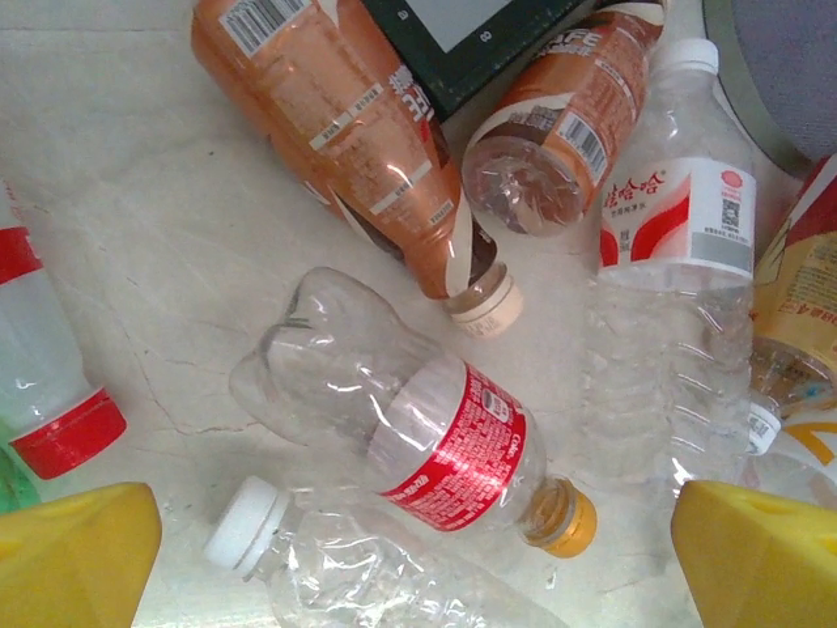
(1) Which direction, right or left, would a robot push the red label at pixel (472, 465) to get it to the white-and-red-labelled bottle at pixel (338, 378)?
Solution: left
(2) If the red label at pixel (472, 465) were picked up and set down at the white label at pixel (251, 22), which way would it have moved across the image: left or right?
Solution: left
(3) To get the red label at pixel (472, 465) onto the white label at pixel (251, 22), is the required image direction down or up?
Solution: up
